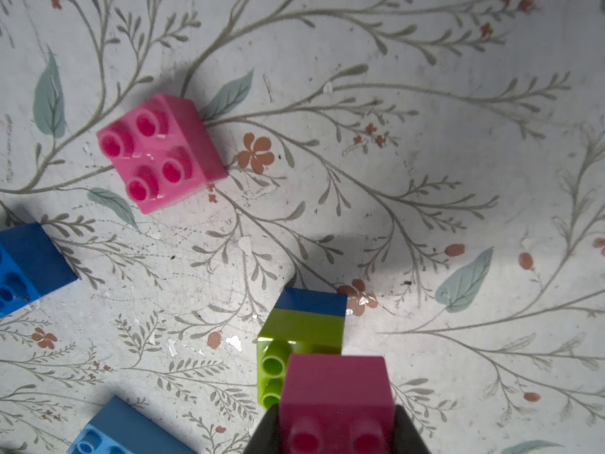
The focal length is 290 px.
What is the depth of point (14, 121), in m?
0.128
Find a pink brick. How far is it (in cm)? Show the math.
Position in the image: (157, 145)
Endpoints: (118, 172), (204, 129)
Size in the image = √((204 - 118)² + (172 - 129)²) = 96 px
Physical size ≈ 3.6 cm
Distance = focal length × physical size / size in the image = 290 × 3.6 / 96 = 10.9 cm
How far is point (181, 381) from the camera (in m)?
0.168
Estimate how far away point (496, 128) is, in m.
0.113
